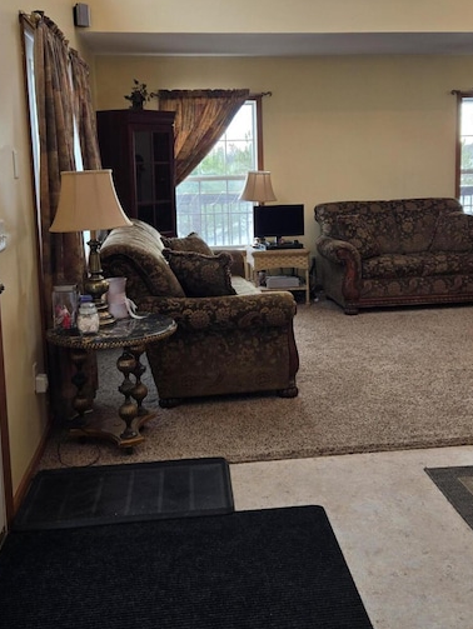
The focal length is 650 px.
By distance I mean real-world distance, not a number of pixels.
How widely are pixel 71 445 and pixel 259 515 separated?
1.14 m

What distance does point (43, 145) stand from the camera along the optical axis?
3214mm

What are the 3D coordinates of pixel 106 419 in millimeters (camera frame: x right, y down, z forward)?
(-687, 550, 3581)

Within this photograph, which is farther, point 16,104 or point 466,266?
point 466,266

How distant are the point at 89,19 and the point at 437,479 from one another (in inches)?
158

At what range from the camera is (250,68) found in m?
6.34

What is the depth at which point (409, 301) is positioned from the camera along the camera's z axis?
5977 millimetres

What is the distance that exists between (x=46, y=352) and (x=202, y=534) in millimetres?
1355

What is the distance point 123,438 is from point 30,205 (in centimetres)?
121

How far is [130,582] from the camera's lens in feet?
7.38

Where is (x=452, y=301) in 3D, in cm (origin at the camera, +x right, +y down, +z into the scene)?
(201, -12, 602)

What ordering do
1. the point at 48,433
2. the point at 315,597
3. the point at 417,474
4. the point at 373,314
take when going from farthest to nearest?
1. the point at 373,314
2. the point at 48,433
3. the point at 417,474
4. the point at 315,597

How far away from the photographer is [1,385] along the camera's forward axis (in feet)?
8.19

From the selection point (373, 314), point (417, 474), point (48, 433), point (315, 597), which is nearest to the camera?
point (315, 597)

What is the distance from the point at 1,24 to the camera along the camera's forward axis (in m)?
2.65

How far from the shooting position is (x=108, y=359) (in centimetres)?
474

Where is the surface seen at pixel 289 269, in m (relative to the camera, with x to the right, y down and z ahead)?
(0.55, -0.47, 6.71)

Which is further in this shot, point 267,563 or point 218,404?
point 218,404

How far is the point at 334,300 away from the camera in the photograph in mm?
6217

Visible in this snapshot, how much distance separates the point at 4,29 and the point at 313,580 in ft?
8.06

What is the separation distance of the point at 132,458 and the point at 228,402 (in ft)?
2.51

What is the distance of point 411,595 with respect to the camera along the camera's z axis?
2.11 meters
